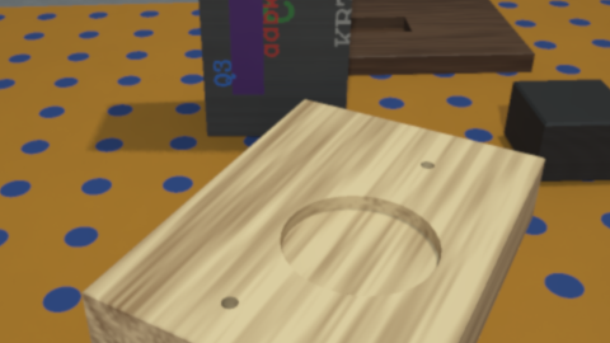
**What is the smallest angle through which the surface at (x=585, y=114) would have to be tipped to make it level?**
Roughly 0 degrees.

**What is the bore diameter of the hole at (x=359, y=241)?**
Roughly 4.4 cm.

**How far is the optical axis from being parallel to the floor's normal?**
Roughly 57 degrees.

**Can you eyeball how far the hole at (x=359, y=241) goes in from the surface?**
Roughly 0.5 cm.

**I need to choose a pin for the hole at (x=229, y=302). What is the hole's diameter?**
Roughly 0.5 cm.

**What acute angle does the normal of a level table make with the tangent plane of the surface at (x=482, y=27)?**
Roughly 90 degrees.

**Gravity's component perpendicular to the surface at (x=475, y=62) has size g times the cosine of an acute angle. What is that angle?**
Roughly 90 degrees.

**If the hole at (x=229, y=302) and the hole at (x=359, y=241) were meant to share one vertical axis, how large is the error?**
Roughly 4.3 cm.

